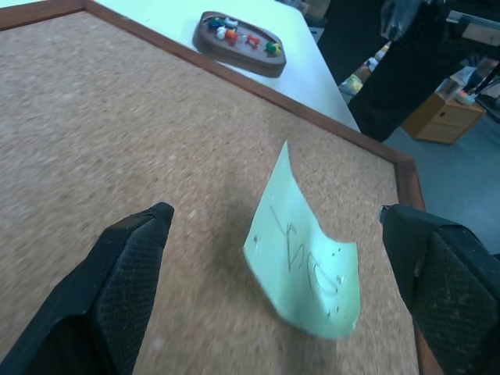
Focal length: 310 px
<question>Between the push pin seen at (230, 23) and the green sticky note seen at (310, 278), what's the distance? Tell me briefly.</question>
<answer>10.8 inches</answer>
